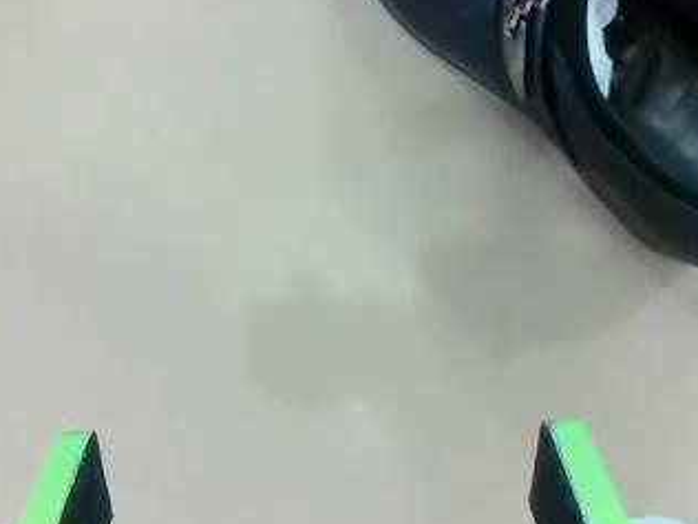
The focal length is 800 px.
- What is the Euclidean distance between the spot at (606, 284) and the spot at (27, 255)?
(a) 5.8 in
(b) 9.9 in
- b
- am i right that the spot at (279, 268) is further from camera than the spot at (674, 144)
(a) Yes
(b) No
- a
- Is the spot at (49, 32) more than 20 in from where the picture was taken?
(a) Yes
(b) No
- b
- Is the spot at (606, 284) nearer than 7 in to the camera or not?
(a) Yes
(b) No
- b
